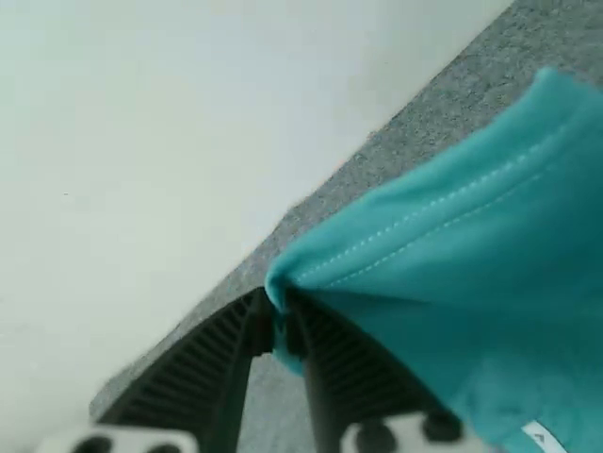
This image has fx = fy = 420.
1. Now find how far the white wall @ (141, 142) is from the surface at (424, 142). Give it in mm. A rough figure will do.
226 millimetres.
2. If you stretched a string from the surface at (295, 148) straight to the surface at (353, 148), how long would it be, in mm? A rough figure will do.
62 millimetres.
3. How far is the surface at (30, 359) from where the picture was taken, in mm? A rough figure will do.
448 millimetres.
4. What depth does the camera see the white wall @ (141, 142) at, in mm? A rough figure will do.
319 millimetres.
